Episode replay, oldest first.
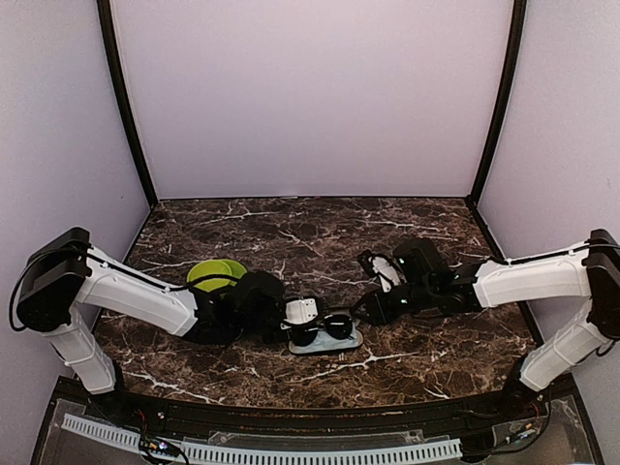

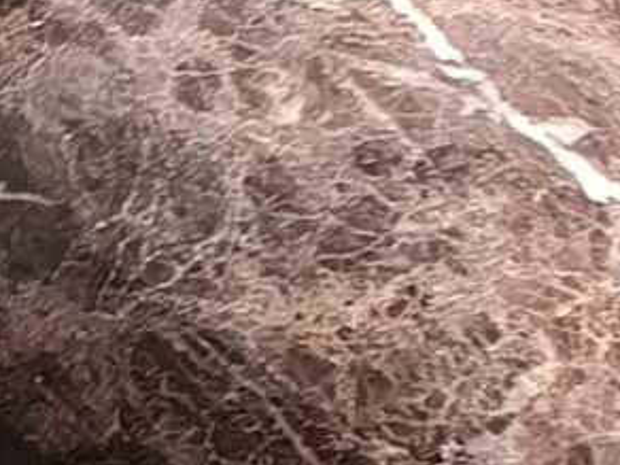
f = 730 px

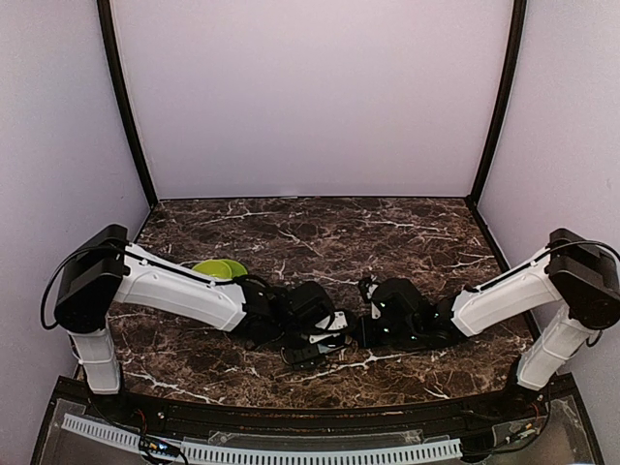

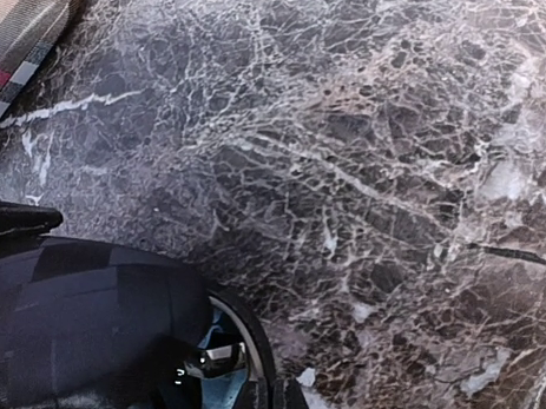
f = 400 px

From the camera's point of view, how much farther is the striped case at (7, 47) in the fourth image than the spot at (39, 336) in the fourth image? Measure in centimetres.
9.8
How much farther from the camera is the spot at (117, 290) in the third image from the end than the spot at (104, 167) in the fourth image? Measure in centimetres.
3.1
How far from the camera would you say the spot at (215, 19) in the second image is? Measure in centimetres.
21.5
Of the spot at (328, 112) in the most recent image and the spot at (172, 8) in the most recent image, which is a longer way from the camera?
spot at (172, 8) in the most recent image
